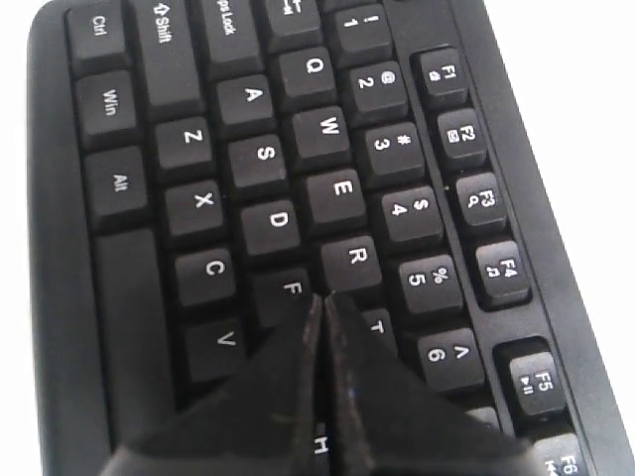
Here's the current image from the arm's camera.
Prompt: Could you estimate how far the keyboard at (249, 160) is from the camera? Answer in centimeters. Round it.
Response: ~13 cm

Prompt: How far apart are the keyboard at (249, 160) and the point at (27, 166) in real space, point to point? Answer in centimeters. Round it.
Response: ~7 cm

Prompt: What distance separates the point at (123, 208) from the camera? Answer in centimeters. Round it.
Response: ~13 cm

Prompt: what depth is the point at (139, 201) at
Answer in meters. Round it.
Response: ~0.13 m

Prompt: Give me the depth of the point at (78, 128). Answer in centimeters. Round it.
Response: ~14 cm

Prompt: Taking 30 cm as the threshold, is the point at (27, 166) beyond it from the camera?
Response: no

